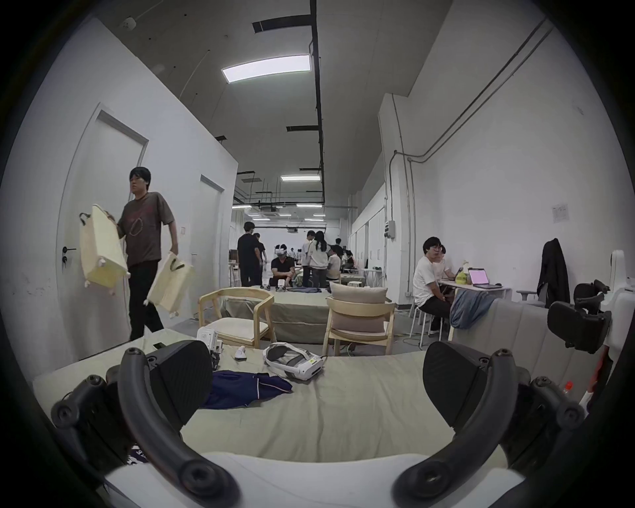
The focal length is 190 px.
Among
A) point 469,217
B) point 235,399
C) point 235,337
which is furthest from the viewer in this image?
point 469,217

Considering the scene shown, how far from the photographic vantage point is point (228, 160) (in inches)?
127.86

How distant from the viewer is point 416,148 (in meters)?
3.45

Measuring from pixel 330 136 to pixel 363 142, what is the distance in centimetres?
124.0

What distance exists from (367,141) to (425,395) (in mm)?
7192

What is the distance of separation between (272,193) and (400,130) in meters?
6.84

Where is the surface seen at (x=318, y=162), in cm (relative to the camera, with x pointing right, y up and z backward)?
(5.0, 410.6, -774.4)

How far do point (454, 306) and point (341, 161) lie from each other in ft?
25.85

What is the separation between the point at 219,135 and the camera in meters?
5.27

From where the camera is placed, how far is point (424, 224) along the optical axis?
11.071 ft

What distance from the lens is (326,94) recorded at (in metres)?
3.81

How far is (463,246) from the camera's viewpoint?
90.57 inches

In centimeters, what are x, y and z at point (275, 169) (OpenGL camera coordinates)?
(-202.8, 408.6, -832.6)

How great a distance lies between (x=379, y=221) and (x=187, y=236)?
459.4 cm

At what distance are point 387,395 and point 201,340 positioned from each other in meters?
0.88

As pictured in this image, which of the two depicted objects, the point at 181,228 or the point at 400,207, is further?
the point at 400,207

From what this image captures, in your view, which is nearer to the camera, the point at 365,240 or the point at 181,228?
the point at 181,228

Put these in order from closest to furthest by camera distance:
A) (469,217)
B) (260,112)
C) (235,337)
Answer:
(235,337), (469,217), (260,112)

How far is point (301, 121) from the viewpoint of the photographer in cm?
501.5

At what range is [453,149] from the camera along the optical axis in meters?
2.30

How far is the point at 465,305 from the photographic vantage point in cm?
76.8

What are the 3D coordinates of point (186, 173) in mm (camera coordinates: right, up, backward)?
(-1879, 1161, -2111)

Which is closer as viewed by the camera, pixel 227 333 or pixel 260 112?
pixel 227 333
